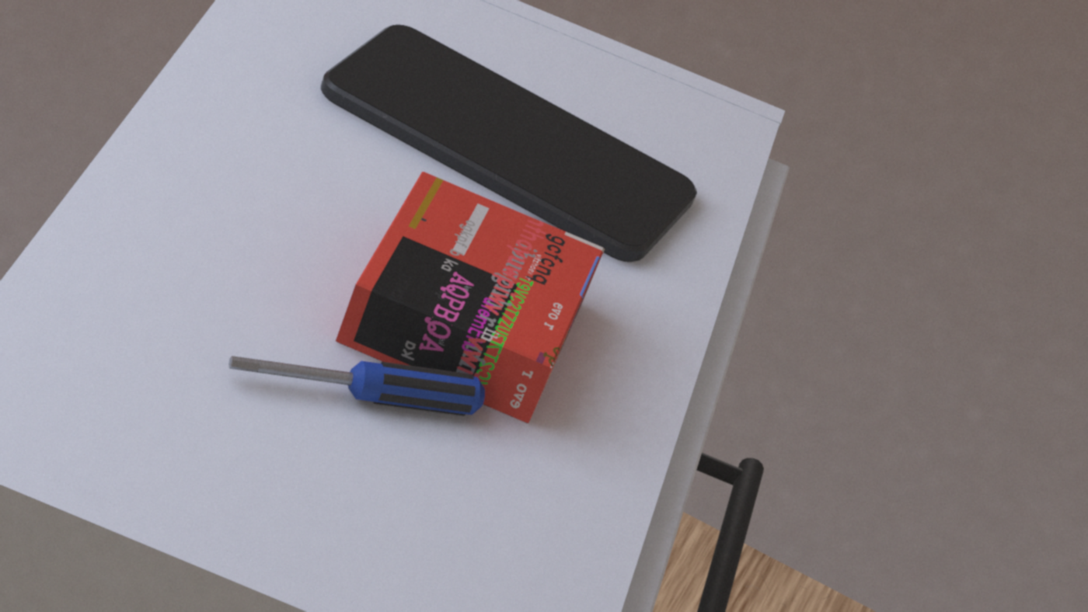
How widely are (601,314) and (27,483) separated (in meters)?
0.269

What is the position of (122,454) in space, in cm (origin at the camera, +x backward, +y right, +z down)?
(-90.7, -14.1, 5.0)

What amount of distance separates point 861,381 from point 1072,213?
685 mm

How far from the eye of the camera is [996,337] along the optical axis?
3632mm

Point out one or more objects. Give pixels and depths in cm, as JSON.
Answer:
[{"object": "phone", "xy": [510, 141], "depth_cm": 112.7}]

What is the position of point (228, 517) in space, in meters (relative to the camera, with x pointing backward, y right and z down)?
(-0.900, -0.105, 0.070)

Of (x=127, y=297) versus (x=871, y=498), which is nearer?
(x=127, y=297)

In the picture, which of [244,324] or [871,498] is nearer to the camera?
[244,324]

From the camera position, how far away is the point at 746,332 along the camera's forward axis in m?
3.449

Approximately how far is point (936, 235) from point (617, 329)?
278.6 centimetres

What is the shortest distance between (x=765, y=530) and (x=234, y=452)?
7.372 ft

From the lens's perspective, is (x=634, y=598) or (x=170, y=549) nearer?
(x=170, y=549)

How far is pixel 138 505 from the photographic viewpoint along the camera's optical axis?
890 mm

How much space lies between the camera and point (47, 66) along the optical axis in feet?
11.206

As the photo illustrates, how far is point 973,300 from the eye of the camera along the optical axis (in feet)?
12.102

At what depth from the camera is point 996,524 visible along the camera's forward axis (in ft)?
10.801

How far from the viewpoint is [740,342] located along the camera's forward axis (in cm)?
342.5

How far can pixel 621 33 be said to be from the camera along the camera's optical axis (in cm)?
396.2
